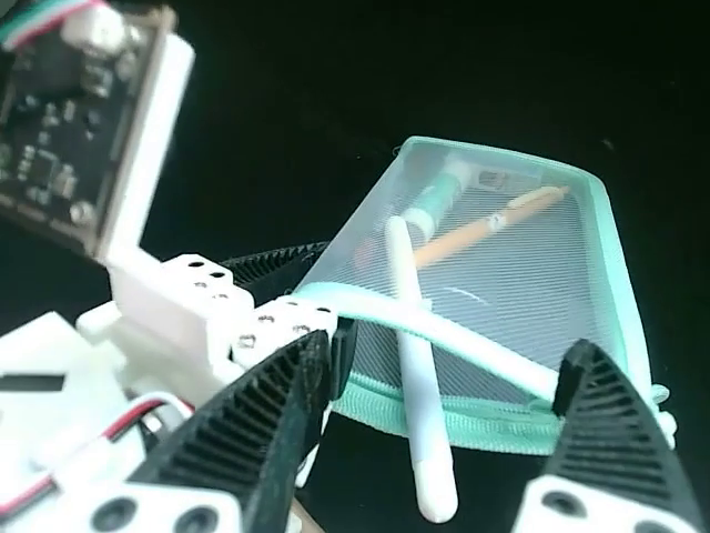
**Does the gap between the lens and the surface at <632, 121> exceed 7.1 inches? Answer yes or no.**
Yes

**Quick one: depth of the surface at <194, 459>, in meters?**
Approx. 0.086 meters

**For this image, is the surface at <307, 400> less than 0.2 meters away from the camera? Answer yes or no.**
Yes

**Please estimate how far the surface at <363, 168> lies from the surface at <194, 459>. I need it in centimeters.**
Approx. 29.2 centimeters

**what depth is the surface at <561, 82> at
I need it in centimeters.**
Approx. 35.1 centimeters

